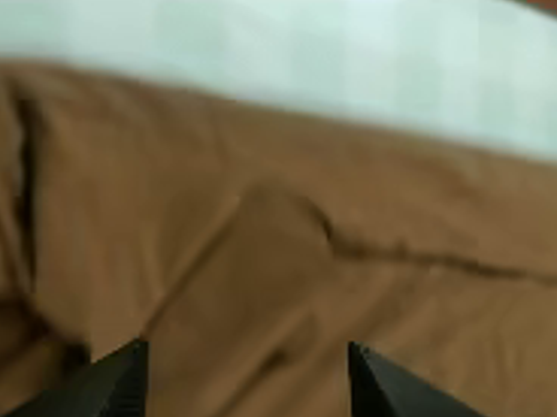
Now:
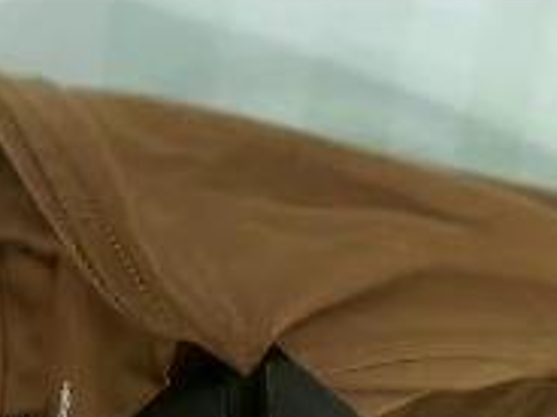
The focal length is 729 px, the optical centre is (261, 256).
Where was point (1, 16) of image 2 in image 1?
out of view
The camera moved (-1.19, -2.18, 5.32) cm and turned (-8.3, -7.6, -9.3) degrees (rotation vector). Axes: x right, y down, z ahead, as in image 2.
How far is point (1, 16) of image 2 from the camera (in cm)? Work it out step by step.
Match in image 1: out of view, so can't triangulate
Depth ≈ 21.8 cm
